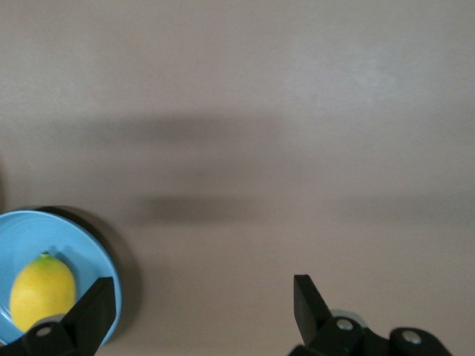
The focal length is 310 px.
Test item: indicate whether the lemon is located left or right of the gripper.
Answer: Left.
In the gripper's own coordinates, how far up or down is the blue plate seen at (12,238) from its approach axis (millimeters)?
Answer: 51 millimeters down.
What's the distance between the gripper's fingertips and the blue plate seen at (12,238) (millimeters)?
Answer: 328 millimeters.
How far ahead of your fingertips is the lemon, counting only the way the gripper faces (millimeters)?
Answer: 156 millimeters.
